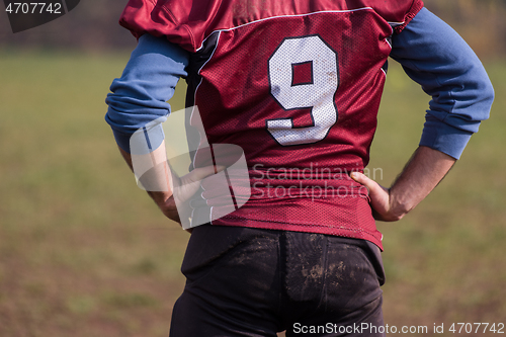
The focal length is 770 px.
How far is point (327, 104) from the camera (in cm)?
147.3
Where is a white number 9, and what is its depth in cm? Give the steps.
Pixel: (305, 90)
Edge pixels: (300, 144), (307, 36)
Size in the image = sqrt((307 - 300)^2 + (144 - 36)^2) = 108 px
Actual size: about 20.4 cm
Depth = focal length * actual size / size in the image = 770 * 20.4 / 108 = 145.4 cm
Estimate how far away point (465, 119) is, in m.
1.612
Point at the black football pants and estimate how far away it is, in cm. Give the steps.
Pixel: (277, 285)
Edge pixels: (186, 283), (378, 285)
Size in the image = sqrt((378 - 186)^2 + (285 - 283)^2) = 192 px
Actual size: about 36.3 cm
Depth = focal length * actual size / size in the image = 770 * 36.3 / 192 = 145.6 cm
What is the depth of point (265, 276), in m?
1.427
